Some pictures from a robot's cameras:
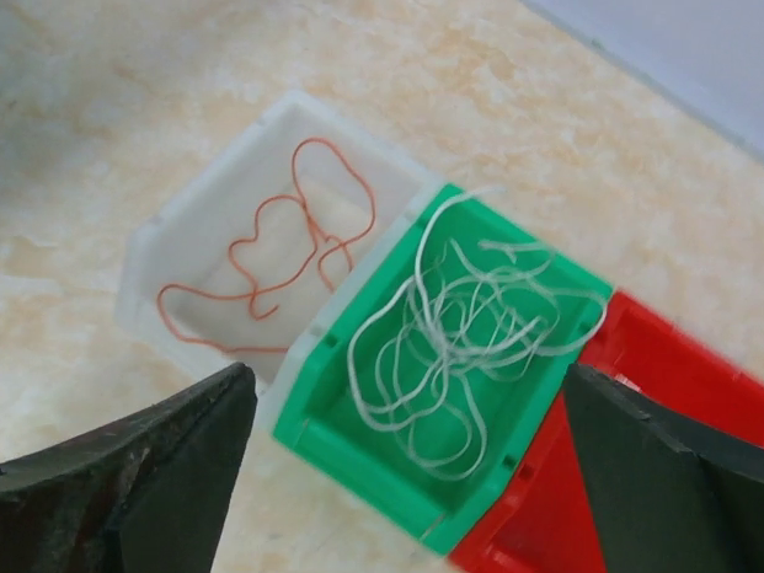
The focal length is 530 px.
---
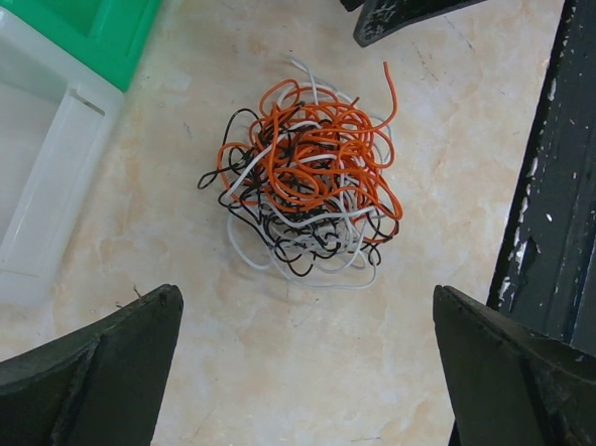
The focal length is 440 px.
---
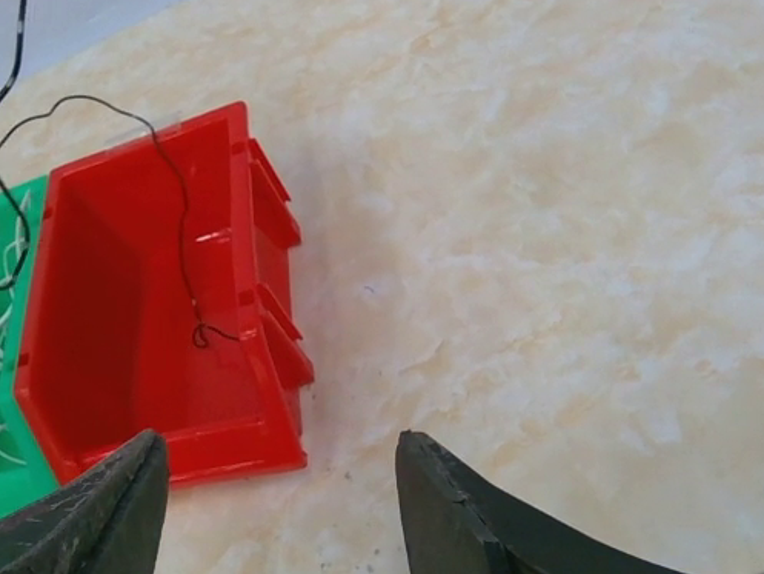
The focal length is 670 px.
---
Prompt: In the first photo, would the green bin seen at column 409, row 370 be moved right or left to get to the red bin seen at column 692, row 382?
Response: right

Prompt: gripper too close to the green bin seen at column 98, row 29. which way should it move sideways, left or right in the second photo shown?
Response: right

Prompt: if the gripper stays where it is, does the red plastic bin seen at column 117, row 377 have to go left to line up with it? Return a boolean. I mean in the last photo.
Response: false

